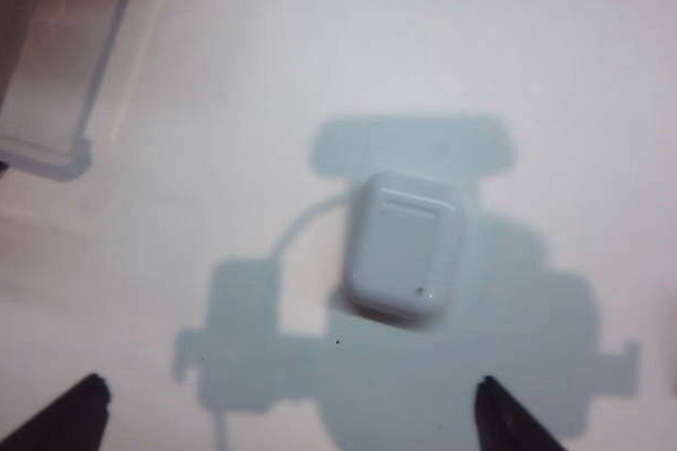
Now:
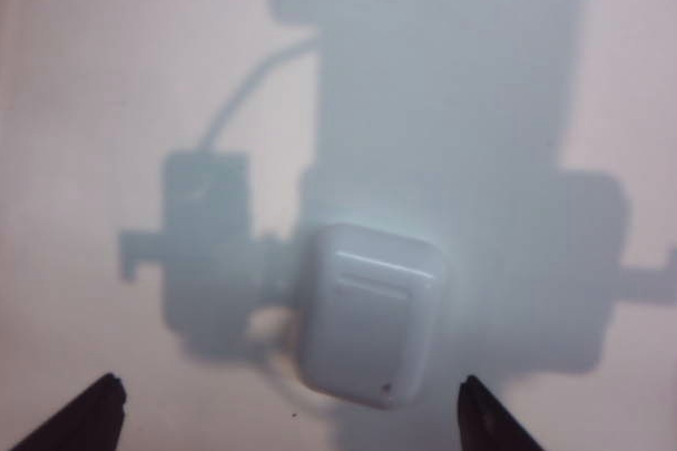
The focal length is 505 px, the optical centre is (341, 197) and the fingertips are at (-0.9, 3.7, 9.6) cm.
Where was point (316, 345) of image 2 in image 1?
[363, 257]
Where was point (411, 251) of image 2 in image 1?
[437, 194]
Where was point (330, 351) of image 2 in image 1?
[375, 259]
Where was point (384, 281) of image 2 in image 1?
[418, 206]
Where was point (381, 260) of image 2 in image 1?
[416, 192]
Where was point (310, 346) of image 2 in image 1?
[357, 259]
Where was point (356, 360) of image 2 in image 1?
[396, 267]
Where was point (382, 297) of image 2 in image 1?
[416, 218]
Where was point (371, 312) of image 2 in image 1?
[408, 229]
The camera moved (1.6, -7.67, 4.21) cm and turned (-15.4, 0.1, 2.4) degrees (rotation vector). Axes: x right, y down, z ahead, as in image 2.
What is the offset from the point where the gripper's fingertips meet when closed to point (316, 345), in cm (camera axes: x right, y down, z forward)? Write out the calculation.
Same point in image 1: (363, 257)
Lens distortion: small
Corrected for the turn = (363, 257) rotated by (15.4, -0.1, -2.4) degrees = (362, 119)
Shift in y = 119 − 345 = -226 px
Pixels from centre = 119 − 197 = -78 px
Depth = (focal length × move down − pixels from centre × move ahead) ÷ shift = (505 × (-7.67) − (-78) × 4.21) ÷ (-226) = (-3873.35 − (-328.38)) ÷ (-226) = -3544.97 ÷ (-226) = 15.7 cm
Right of the camera = (x − centre x) × depth ÷ focal length = (316 − 341) × 15.7 ÷ 505 = -0.8 cm
Down from the camera = (y − centre y) × depth ÷ focal length = (345 − 197) × 15.7 ÷ 505 = 4.6 cm
Offset = (right, down, depth) − fingertips = (-0.8, 4.6, 15.7) − (-0.9, 3.7, 9.6) = (0.1, 0.9, 6.1) cm
Would closing now pinch that exact spot? no
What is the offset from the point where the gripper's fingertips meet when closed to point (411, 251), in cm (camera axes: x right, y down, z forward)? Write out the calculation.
Same point in image 1: (437, 194)
Lens distortion: small
Corrected for the turn = (437, 194) rotated by (15.4, -0.1, -2.4) degrees = (437, 50)
Shift in y = 50 − 251 = -201 px
Pixels from centre = 50 − 197 = -147 px
Depth = (focal length × move down − pixels from centre × move ahead) ÷ shift = (505 × (-7.67) − (-147) × 4.21) ÷ (-201) = (-3873.35 − (-618.87)) ÷ (-201) = -3254.48 ÷ (-201) = 16.2 cm
Right of the camera = (x − centre x) × depth ÷ focal length = (411 − 341) × 16.2 ÷ 505 = 2.2 cm
Down from the camera = (y − centre y) × depth ÷ focal length = (251 − 197) × 16.2 ÷ 505 = 1.7 cm
Offset = (right, down, depth) − fingertips = (2.2, 1.7, 16.2) − (-0.9, 3.7, 9.6) = (3.1, -2.0, 6.6) cm
Would closing now pinch that exact spot? no
